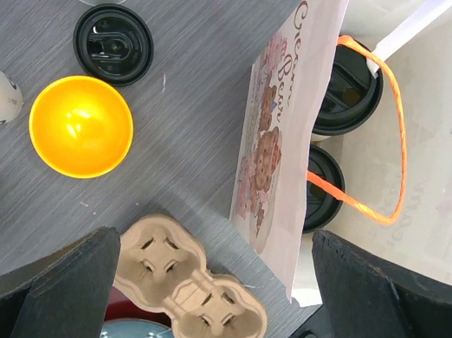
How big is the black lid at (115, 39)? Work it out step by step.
Actual size ≈ 8.2 cm
Edges: (98, 77), (129, 9)
Size in the image = √((129 - 98)² + (77 - 9)²) = 75 px
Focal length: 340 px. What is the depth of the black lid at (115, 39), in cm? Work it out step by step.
Distance from the camera = focal length × actual size / size in the image = 340 × 8.2 / 75 = 37.2 cm
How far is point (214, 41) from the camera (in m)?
0.43
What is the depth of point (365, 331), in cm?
9.5
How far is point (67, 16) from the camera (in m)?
0.41
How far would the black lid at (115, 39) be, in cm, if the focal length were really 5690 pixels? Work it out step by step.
Distance from the camera = focal length × actual size / size in the image = 5690 × 8.2 / 75 = 622.1 cm
